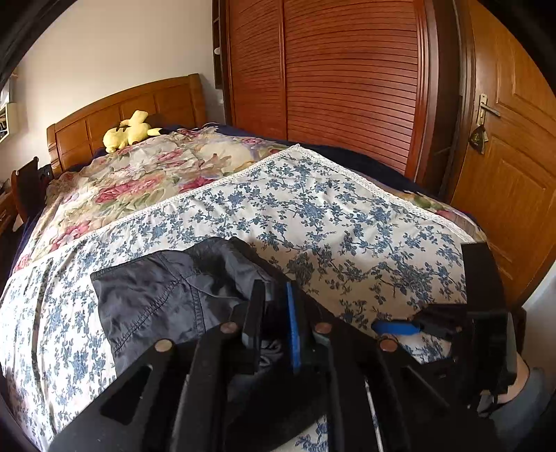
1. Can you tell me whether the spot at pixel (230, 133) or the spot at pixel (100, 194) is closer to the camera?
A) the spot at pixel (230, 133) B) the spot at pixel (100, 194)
B
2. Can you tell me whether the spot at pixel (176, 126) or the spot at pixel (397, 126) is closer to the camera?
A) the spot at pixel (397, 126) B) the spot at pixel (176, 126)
A
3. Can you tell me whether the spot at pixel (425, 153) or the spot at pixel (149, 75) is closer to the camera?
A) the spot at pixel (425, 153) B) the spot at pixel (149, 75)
A
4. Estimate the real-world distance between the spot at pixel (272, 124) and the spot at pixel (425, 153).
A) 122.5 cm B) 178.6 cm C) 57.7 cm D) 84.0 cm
D
